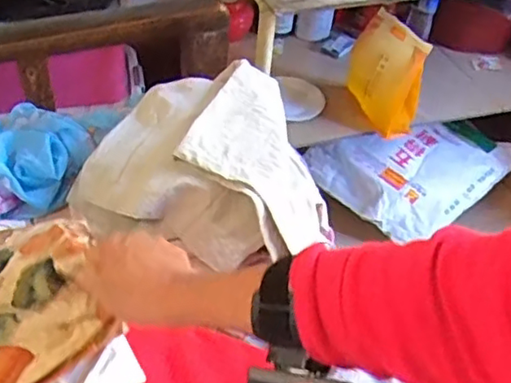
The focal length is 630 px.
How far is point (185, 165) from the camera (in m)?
0.727
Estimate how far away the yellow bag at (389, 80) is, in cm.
141.4
